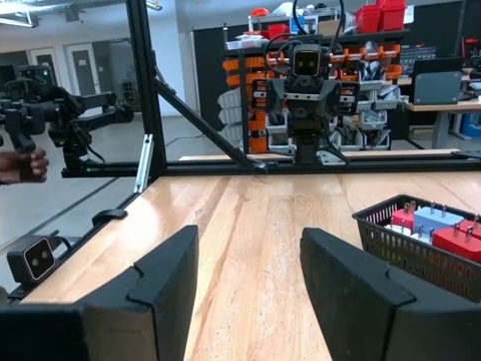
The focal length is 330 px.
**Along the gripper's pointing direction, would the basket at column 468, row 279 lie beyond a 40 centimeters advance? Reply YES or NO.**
NO

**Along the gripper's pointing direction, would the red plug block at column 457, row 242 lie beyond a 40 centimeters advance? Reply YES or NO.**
NO

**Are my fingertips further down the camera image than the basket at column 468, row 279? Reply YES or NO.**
NO

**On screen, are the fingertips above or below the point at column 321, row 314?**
above

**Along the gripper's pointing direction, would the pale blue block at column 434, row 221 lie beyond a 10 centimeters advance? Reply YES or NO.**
YES

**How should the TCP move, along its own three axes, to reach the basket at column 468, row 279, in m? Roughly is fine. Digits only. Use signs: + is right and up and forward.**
[0.24, -0.15, 0.17]

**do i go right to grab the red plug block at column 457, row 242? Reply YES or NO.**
YES

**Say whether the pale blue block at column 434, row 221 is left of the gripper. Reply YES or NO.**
NO

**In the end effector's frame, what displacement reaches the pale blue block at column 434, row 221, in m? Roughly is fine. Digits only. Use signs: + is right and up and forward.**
[0.25, -0.12, 0.25]

